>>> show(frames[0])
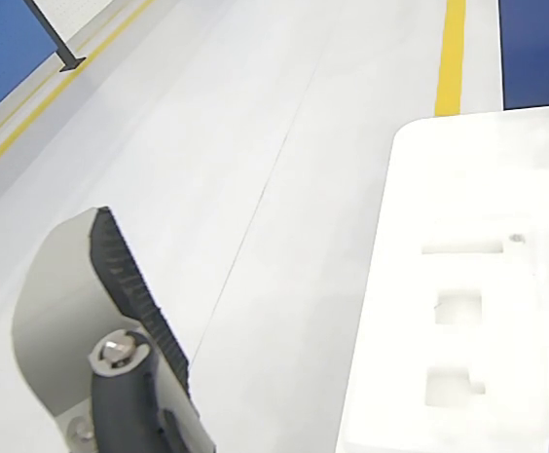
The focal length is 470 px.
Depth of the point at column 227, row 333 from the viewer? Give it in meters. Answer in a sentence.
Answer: From where the picture was taken, the point at column 227, row 333 is about 1.39 metres away.
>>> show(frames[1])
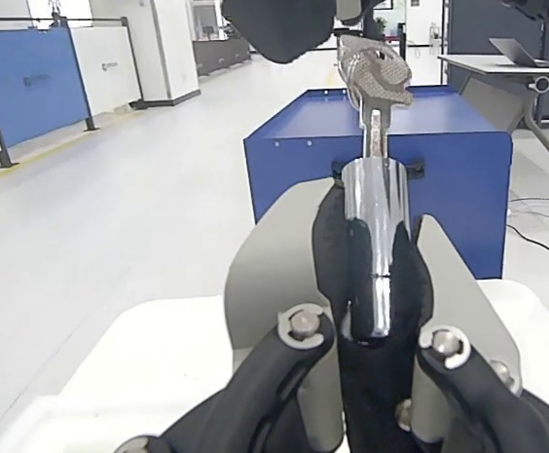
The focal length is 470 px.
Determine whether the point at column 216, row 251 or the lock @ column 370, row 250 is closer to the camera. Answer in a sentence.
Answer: Between the point at column 216, row 251 and the lock @ column 370, row 250, the one that comes first in depth is the lock @ column 370, row 250.
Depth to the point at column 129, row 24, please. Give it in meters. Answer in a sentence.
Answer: In camera coordinates, the point at column 129, row 24 has a depth of 5.94 metres.
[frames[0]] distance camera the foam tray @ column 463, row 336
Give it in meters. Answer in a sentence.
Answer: The range from the camera to the foam tray @ column 463, row 336 is 0.44 metres.
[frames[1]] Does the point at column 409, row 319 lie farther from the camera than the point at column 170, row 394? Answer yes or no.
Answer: no
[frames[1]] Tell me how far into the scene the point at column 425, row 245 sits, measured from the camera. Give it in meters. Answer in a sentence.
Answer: Relative to the camera, the point at column 425, row 245 sits at a depth of 0.11 metres.
